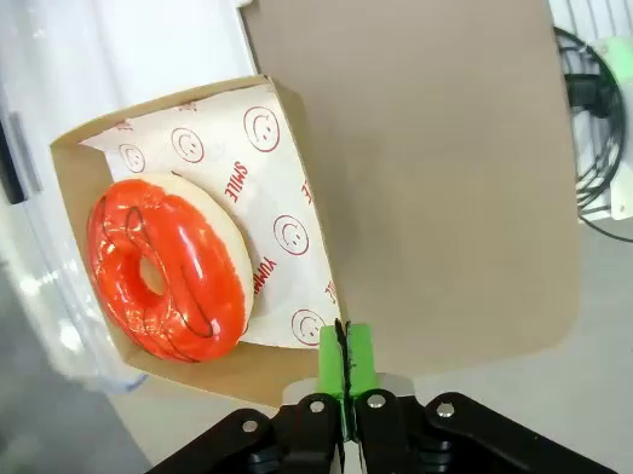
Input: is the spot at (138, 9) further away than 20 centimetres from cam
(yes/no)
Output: yes
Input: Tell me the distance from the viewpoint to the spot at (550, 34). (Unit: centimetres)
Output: Its depth is about 31.8 centimetres.
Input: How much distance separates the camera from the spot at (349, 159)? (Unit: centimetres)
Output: Its depth is about 38.8 centimetres.
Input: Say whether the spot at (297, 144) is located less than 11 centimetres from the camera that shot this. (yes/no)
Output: no
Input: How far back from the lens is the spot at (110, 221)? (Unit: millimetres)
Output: I'd say 178 millimetres.
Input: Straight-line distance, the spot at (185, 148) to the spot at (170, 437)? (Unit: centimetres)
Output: 208.0 centimetres or so.
